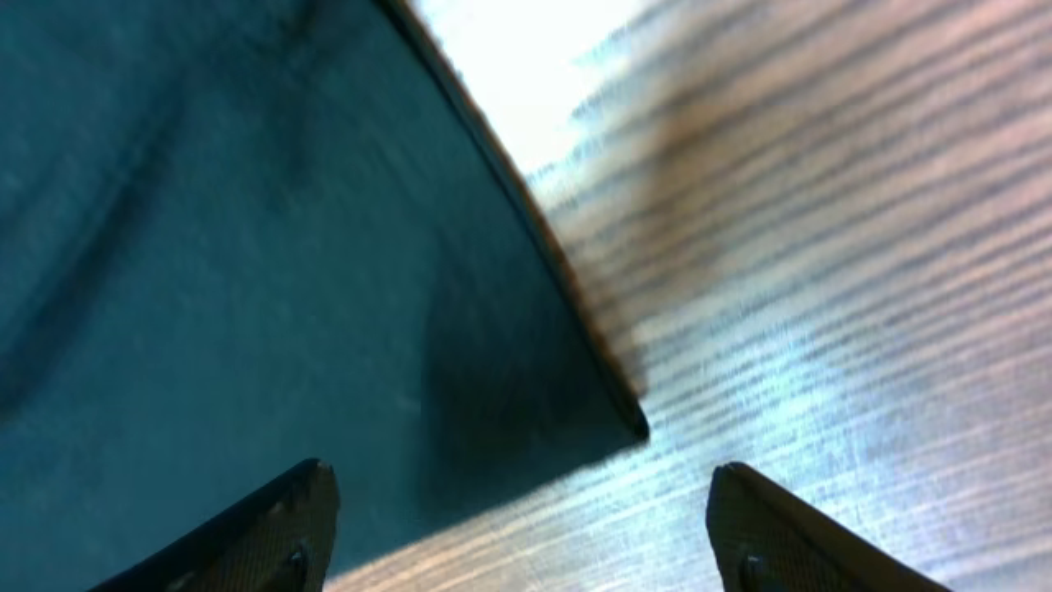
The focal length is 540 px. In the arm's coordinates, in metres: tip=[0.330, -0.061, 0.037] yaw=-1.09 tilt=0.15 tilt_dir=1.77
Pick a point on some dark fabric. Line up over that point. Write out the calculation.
Dark fabric: pixel (283, 301)
Spot straight below the gripper: (547, 363)
Offset right in the image: about -0.071 m
Offset up in the image: about 0.012 m
Image right, in the arm's axes = (cos(yaw), sin(yaw)) = (cos(-1.09), sin(-1.09)) = (0.462, -0.887)
Image up, in the arm's axes = (-sin(yaw), cos(yaw)) = (0.887, 0.462)
Move = offset right * image right + offset up * image up = -0.071 * (0.462, -0.887) + 0.012 * (0.887, 0.462) = (-0.022, 0.069) m
Goal = tip + move = (0.330, -0.061) + (-0.022, 0.069) = (0.308, 0.008) m
Distance to move = sqrt((-0.022)^2 + 0.069^2) = 0.072 m
Lined up before the move (within 0.02 m)? 0.072 >= 0.02, so no
